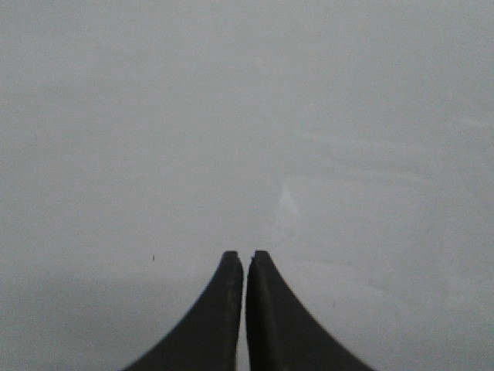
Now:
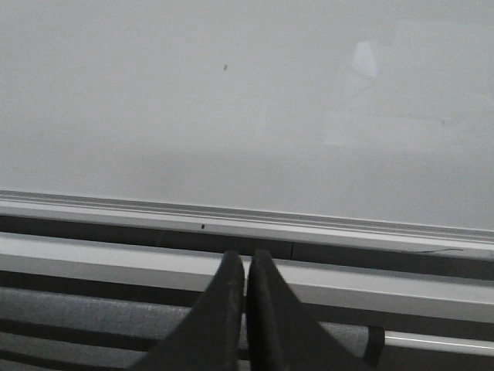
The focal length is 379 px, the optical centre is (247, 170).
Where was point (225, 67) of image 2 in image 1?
[153, 256]
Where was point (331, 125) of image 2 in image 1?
hidden
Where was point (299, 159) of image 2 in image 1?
hidden
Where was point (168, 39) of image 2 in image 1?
[104, 232]
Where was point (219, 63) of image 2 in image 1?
[148, 253]
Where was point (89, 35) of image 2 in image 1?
[30, 227]
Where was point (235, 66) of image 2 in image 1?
[161, 255]
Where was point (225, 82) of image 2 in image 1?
[152, 268]
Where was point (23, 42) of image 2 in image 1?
out of view
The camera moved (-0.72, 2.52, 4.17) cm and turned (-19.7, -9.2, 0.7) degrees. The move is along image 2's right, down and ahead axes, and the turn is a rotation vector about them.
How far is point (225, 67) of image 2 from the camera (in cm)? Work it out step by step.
Match in image 1: (153, 256)
Lens distortion: small
Corrected for the turn = (153, 256) rotated by (19.7, 9.2, -0.7) degrees = (217, 124)
Disparity in y = 124 − 67 = 57 px
Pixels from centre = 124 − 170 = -46 px
Depth = (focal length × move down − pixels from centre × move ahead) ÷ disparity = (379 × 2.52 − (-46) × 4.17) ÷ 57 = (955.08 − (-191.82)) ÷ 57 = 1146.9 ÷ 57 = 20.1 cm
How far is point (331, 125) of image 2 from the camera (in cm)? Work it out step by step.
Match in image 1: hidden, so can't triangulate
Estimated depth ≈ 21.4 cm
